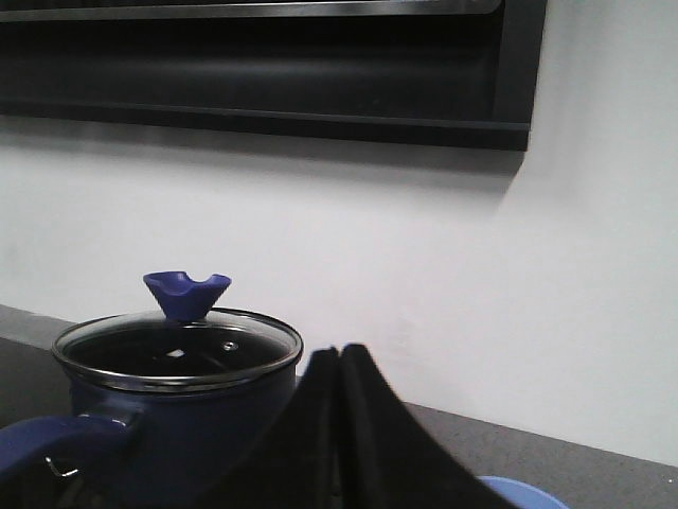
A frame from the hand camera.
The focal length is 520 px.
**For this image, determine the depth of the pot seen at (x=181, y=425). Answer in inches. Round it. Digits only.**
13

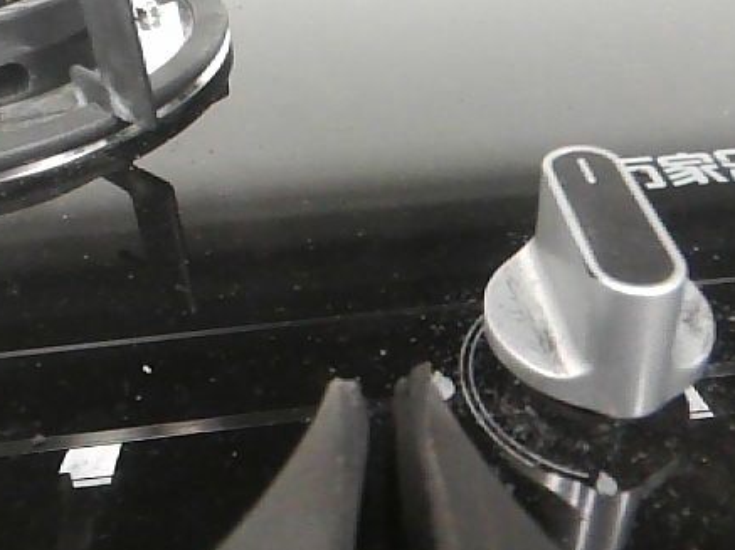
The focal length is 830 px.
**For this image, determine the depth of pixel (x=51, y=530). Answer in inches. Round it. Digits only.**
6

